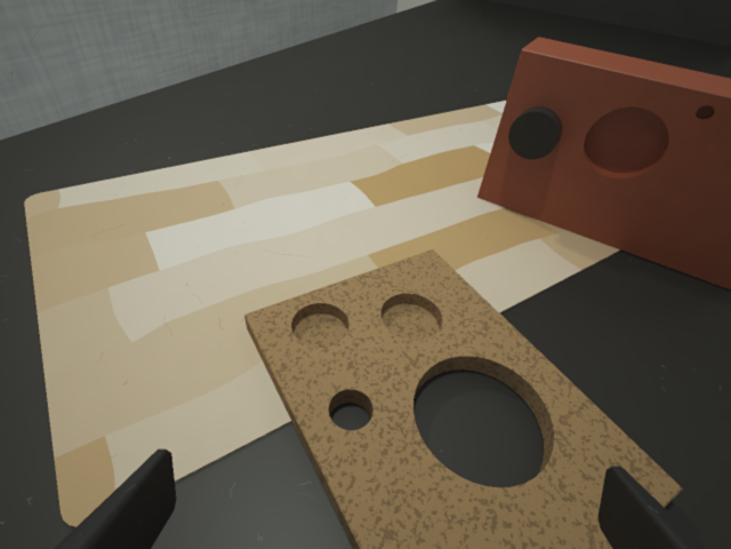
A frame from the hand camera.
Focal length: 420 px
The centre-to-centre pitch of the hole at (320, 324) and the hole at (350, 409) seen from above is 0.04 meters.
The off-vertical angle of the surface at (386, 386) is 90°.
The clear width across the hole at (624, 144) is 0.04 meters.
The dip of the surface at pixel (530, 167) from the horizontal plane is 90°.
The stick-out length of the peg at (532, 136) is 0.01 meters.
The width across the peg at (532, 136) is 0.03 meters.
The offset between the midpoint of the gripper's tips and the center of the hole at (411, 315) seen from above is 0.09 meters.
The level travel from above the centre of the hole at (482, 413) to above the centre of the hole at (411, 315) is 0.05 meters.
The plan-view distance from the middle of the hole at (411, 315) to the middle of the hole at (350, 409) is 0.05 meters.
